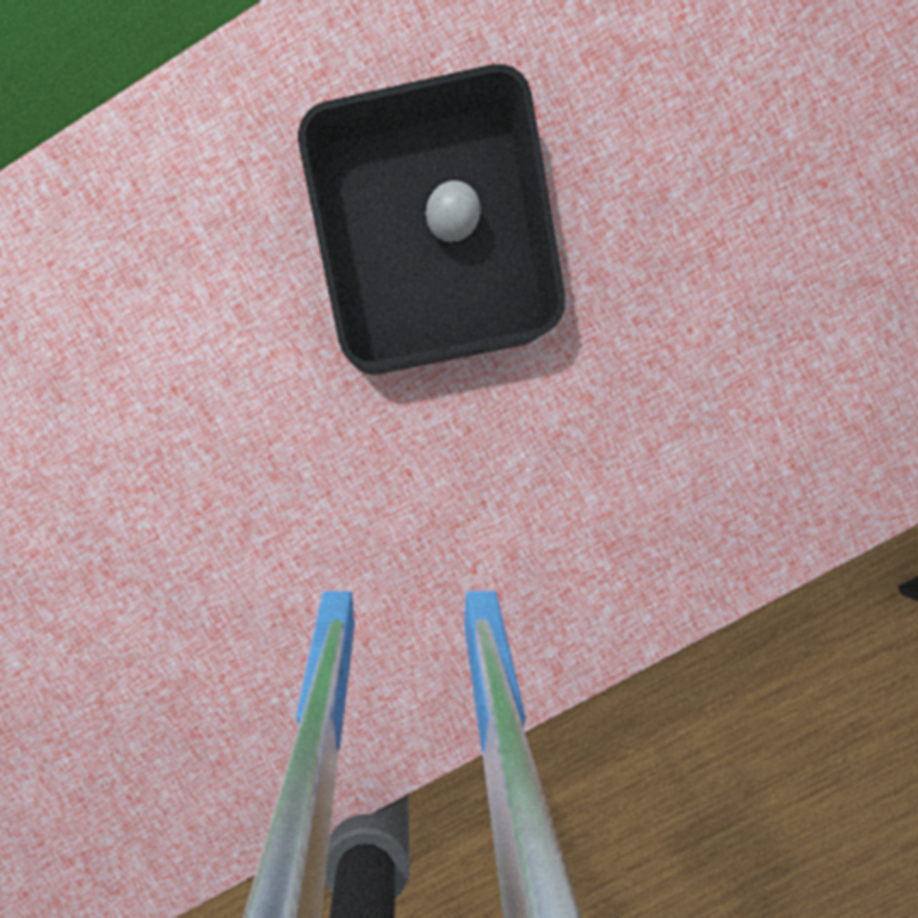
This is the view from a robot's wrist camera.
1. I want to touch the ball at x=453, y=211. How should I move, in my own frame? Tell me briefly.
3.8 centimetres right, 10.7 centimetres up and 33.8 centimetres forward in the hand's frame.
2. would 20 centimetres of forward travel leave the gripper short of the tray at x=393, y=240
yes
3. Give the lateral move that would center the gripper on the tray at x=393, y=240. Tell me briefly.
About 1.3 centimetres left.
4. Quick check: fingertips to the spot at x=466, y=364, along the approach axis, how far? Tell me briefly.
The spot at x=466, y=364 is 33.3 centimetres ahead.
5. right shift needed to reach the spot at x=466, y=364?
yes
6. Left or right: which way must the jaws travel to line up with the spot at x=317, y=473? Tell me briefly.
Left!
7. Say the move that gets the fingers lined up with the spot at x=500, y=157. Tell me briefly.
Go 8.6 centimetres right and 15.0 centimetres up.
